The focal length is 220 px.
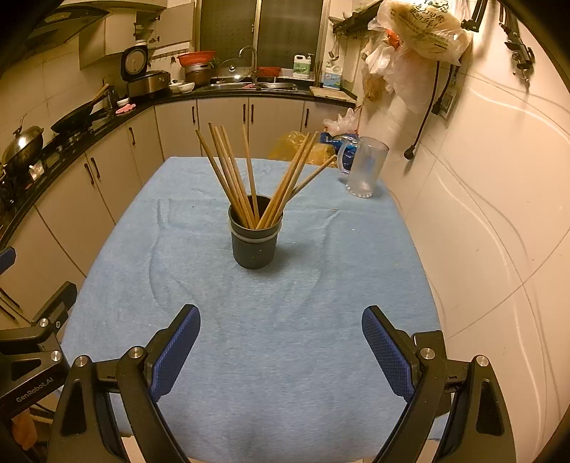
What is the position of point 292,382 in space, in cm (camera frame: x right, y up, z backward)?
(1.6, -18.5, -25.4)

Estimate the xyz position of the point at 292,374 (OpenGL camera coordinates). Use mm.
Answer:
(16, -175, -262)

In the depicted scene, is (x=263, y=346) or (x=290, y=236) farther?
(x=290, y=236)

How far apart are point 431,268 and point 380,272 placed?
0.935 ft

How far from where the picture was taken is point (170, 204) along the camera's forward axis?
46.1 centimetres

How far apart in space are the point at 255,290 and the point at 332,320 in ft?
0.430

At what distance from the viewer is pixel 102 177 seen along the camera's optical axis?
0.843 meters

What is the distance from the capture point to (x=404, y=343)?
0.074 metres

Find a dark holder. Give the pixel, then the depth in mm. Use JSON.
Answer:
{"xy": [254, 239], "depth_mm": 312}

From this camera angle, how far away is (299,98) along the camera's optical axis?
1.172 m

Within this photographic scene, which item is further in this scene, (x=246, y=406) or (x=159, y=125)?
(x=159, y=125)

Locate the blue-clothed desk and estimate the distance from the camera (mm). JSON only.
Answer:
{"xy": [321, 374], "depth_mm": 264}

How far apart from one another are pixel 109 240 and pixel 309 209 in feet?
1.508

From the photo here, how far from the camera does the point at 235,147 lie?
4.814ft

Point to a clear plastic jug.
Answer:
(367,167)

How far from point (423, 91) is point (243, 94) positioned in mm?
1114

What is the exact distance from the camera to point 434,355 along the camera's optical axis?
6.4 centimetres

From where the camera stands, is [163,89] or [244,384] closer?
[244,384]

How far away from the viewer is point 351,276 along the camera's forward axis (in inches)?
14.94

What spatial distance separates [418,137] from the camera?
21.86 inches
